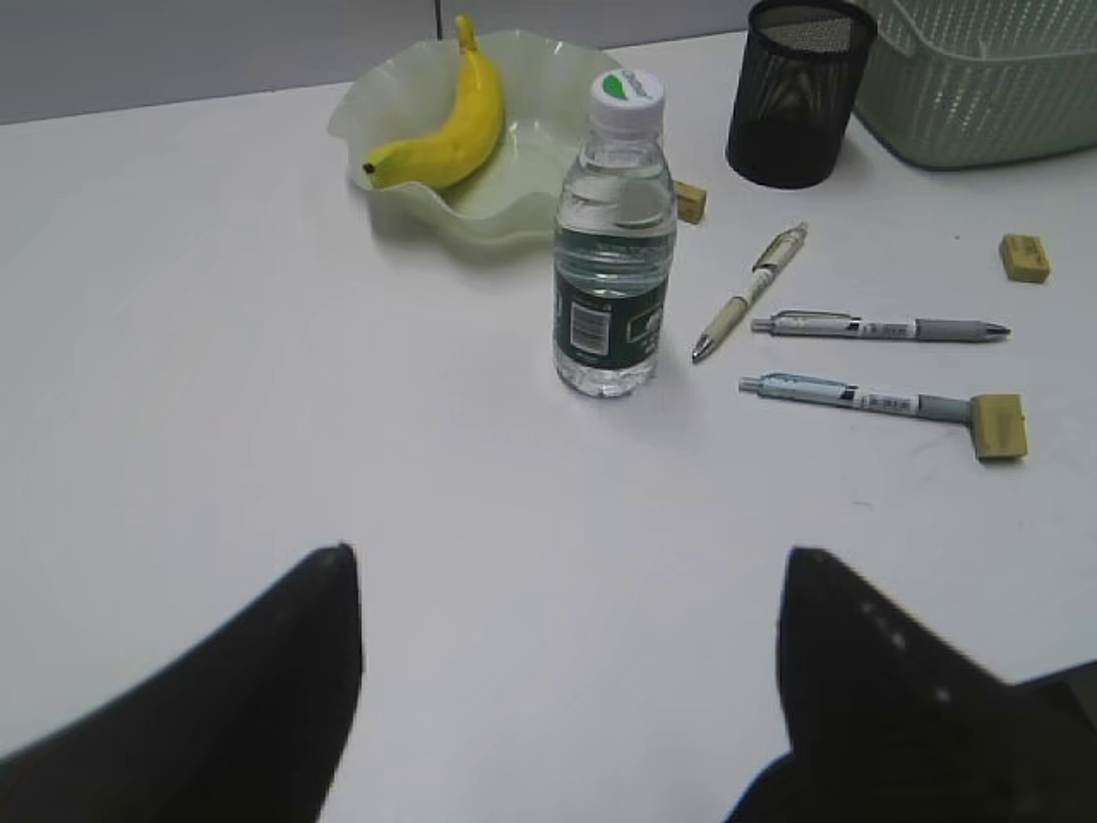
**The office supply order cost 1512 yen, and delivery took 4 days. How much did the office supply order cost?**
1512 yen

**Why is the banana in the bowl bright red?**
The banana isn't red; it is yellow.

**In this image, is the bottle at x=616, y=258 narrower than 0.04 metres? Yes or no?**
No.

**From this vantage point, how far off is the bottle at x=616, y=258?**
0.389 metres.

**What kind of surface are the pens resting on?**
A white tabletop

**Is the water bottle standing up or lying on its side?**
Standing upright

